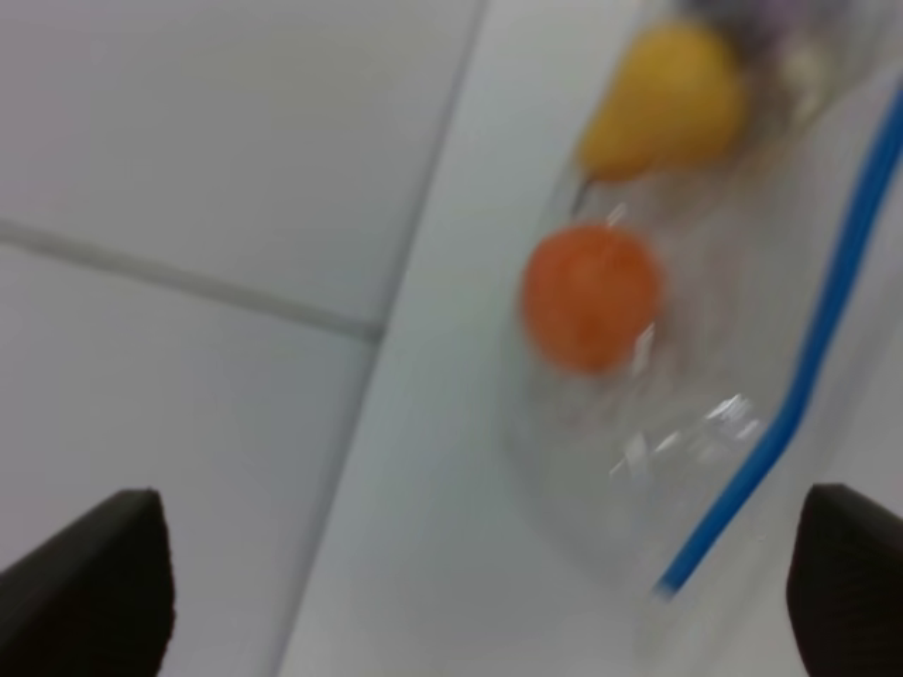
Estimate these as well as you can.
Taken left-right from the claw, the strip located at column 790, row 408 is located 6.1 inches to the right.
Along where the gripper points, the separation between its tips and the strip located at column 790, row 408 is 10.1 inches.
